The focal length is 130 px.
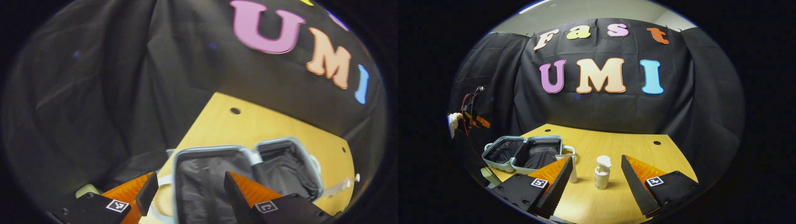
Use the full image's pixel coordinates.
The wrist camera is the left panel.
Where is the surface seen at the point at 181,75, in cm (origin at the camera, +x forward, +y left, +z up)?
(70.0, 9.6, 23.4)

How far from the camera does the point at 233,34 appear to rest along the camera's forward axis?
47.2 centimetres

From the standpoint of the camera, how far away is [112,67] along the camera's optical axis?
0.480m

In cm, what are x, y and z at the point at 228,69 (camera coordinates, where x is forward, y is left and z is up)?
(59.9, -14.4, 23.5)

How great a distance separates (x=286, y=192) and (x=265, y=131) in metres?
0.309

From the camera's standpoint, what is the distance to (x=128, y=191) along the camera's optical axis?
0.078 m

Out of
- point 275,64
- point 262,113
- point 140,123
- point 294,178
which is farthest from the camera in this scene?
point 140,123

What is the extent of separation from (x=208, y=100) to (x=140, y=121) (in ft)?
1.468

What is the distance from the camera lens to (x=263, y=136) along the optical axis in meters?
0.476

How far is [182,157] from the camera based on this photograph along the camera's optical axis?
305 mm

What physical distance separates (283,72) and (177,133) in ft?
2.883

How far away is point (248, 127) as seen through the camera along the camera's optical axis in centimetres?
51.4

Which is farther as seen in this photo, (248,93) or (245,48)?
(248,93)

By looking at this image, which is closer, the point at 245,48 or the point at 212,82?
the point at 245,48

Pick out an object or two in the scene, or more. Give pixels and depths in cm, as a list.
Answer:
- pale blue handle [160,212]: 19.9 cm
- light blue suitcase [212,149]: 32.5 cm

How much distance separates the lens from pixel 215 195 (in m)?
0.235

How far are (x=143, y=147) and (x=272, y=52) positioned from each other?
102.1 cm

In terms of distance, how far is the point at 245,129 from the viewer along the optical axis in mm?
500
